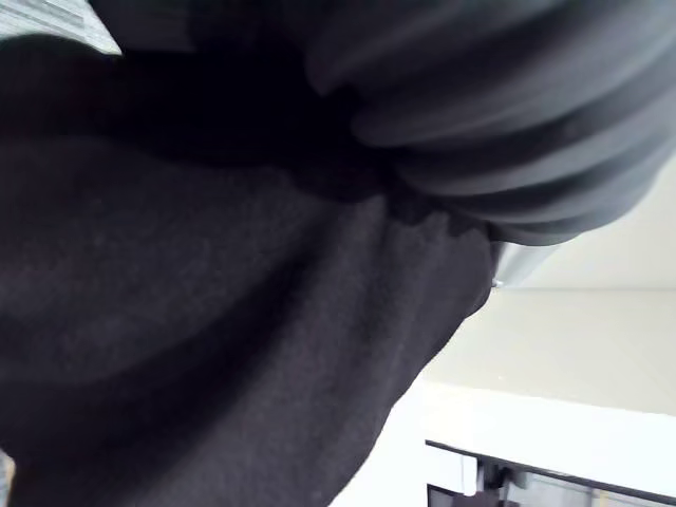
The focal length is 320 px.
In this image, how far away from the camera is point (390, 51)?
0.156ft

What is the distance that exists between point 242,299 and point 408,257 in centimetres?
3.7

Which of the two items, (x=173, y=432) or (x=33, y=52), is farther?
(x=33, y=52)

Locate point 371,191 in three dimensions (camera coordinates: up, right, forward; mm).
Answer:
(16, 6, 71)

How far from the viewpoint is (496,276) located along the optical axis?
10.2 cm

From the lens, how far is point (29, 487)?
4.8cm

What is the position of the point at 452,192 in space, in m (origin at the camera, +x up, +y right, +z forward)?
(0.015, 0.023, 0.068)

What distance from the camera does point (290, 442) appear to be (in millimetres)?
62

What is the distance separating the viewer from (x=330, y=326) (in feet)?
0.219

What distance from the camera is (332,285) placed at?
6.7 cm

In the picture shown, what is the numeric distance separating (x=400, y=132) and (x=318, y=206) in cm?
2.2

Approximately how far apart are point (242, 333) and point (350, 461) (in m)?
0.037

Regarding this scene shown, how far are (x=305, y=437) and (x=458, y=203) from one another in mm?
60

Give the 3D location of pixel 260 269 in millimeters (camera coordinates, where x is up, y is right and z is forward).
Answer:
(-1, -17, 65)

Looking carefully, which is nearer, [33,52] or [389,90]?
[389,90]

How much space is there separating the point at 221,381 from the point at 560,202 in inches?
2.90

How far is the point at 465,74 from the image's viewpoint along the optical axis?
47 mm

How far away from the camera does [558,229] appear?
0.075 meters

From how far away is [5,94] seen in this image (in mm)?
68

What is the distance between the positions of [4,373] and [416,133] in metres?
0.080
